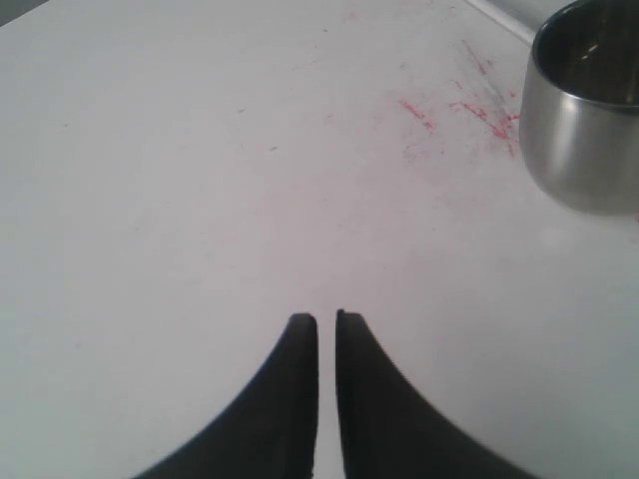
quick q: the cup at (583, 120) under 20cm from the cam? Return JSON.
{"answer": false}
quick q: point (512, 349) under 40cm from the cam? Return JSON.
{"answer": true}
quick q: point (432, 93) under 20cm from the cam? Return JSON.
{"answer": false}
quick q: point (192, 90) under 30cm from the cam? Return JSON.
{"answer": false}
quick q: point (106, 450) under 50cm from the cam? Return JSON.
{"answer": true}
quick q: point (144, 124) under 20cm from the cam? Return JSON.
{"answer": false}
